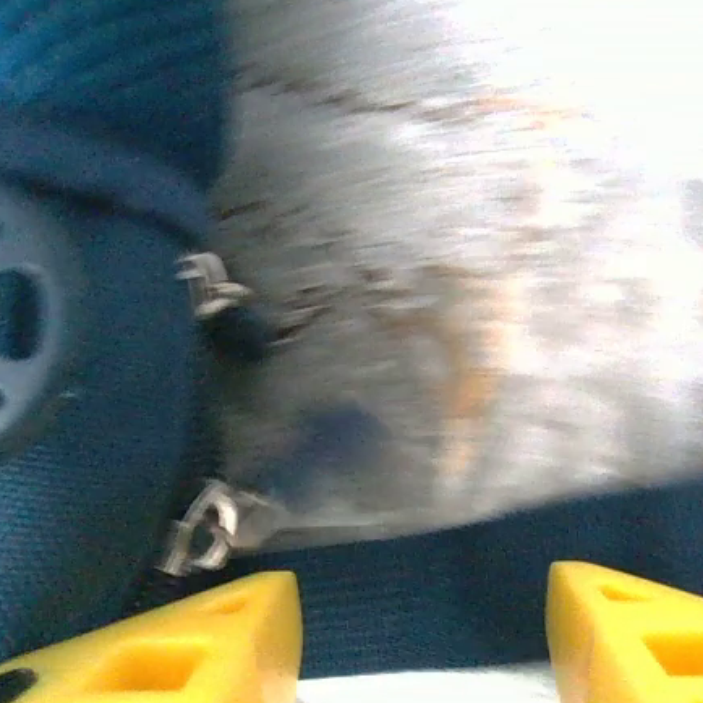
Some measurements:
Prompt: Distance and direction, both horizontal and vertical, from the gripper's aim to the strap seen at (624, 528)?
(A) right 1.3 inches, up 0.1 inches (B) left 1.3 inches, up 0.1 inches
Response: (A)

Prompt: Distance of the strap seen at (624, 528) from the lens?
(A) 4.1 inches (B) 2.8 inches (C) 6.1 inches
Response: (A)

